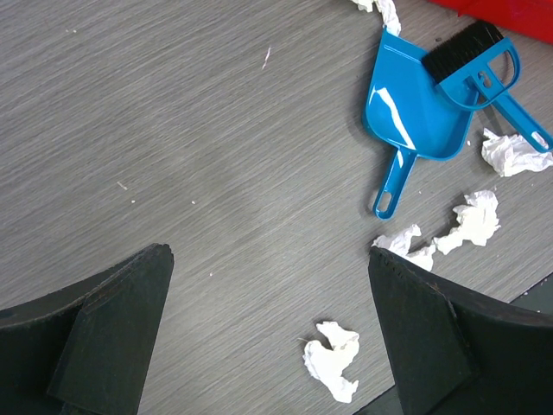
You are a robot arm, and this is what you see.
**Question:** To move the blue hand brush at column 460, row 62 away from the middle of the image, do I slide it left or right?
**Answer:** Right

**Question:** Which way does the blue hand brush at column 460, row 62 travel if it's shoved outward, away from the photo's middle, left or right?
**Answer:** Right

